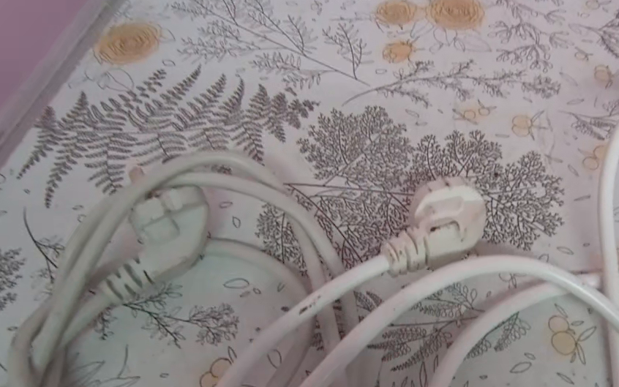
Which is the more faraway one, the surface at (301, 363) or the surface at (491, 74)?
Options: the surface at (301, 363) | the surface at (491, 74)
the surface at (491, 74)
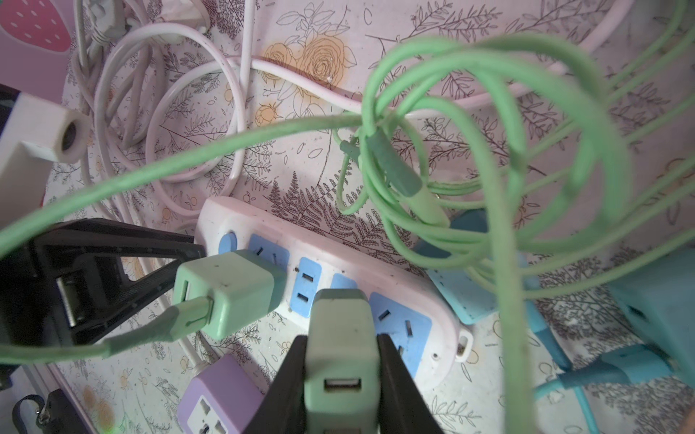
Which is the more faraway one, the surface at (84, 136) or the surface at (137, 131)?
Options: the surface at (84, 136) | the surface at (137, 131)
the surface at (137, 131)
